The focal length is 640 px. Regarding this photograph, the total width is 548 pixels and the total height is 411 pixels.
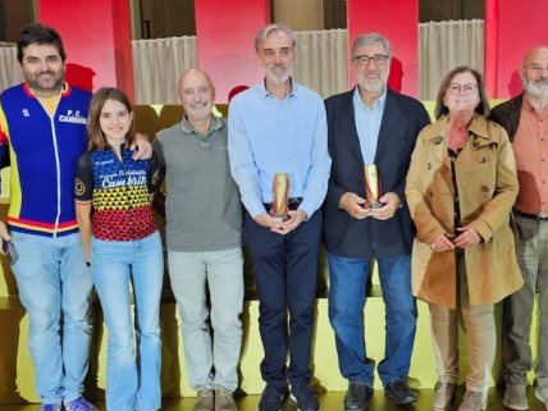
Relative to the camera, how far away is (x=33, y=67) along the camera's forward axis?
9.88ft

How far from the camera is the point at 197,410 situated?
330 cm

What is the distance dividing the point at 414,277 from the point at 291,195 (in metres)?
0.70

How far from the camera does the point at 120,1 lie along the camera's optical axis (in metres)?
4.14

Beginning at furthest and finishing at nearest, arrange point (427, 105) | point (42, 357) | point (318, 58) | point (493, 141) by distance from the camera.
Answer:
point (318, 58) → point (427, 105) → point (42, 357) → point (493, 141)

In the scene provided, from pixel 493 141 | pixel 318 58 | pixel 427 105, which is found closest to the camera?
pixel 493 141

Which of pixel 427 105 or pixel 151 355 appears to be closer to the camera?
pixel 151 355

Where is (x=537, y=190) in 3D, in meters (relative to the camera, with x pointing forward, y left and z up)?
(2.89, -1.23, 0.07)

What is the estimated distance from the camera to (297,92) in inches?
120

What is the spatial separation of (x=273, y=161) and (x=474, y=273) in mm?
1060

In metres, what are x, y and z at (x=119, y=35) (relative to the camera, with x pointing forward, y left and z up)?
(4.14, 0.93, 1.05)

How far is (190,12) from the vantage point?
564 inches

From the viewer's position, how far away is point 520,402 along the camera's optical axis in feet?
10.1

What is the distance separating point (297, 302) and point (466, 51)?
605 centimetres

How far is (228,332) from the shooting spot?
323cm

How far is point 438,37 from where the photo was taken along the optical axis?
27.1ft

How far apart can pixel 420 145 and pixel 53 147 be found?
166 centimetres

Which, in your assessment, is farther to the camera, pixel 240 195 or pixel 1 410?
pixel 1 410

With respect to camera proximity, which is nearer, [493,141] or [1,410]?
[493,141]

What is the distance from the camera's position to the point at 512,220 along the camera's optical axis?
9.84ft

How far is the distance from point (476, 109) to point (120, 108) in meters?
1.60

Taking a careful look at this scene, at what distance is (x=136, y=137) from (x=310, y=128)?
0.79 m

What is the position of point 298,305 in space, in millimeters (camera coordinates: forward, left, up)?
(3165, -128, -492)
